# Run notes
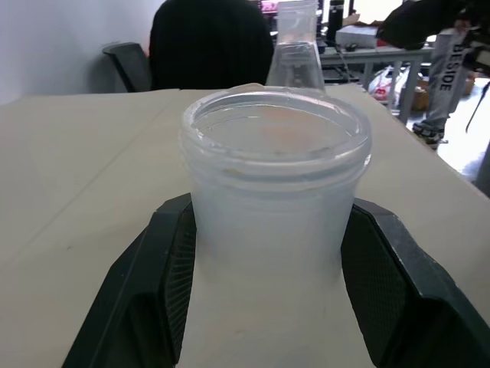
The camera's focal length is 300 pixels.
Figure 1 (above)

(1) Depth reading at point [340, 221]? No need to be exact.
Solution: 8 centimetres
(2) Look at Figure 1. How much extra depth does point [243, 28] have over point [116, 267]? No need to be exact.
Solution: 80 centimetres
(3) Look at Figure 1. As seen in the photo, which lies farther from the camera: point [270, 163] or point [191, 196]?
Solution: point [191, 196]
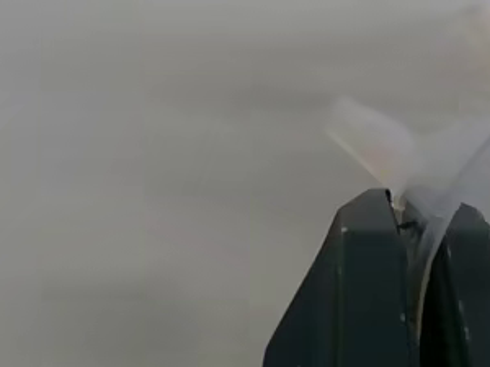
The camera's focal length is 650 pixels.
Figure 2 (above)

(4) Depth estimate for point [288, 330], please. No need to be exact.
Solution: 7 centimetres
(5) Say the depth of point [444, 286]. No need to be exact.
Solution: 7 centimetres
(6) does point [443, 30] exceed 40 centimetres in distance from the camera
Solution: no
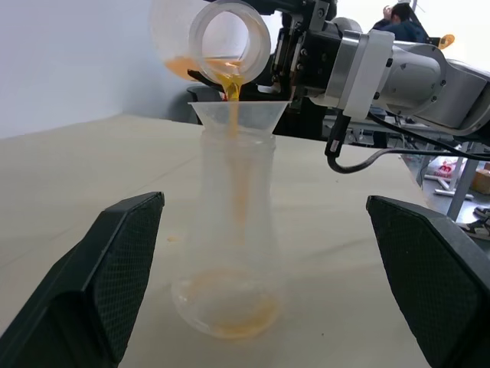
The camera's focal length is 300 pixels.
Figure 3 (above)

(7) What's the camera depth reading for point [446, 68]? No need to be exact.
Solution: 23 centimetres
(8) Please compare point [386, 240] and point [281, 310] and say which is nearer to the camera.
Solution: point [386, 240]
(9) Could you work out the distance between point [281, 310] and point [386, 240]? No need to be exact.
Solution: 17 centimetres
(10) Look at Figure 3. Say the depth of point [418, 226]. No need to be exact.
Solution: 7 centimetres
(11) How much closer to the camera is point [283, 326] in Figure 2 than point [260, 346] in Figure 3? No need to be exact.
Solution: 14 centimetres
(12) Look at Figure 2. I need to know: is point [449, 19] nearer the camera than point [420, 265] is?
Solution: no
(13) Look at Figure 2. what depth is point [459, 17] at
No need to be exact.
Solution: 24 centimetres
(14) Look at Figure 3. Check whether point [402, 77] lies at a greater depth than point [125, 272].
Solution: yes
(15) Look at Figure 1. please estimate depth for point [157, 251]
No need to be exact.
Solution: 6 centimetres
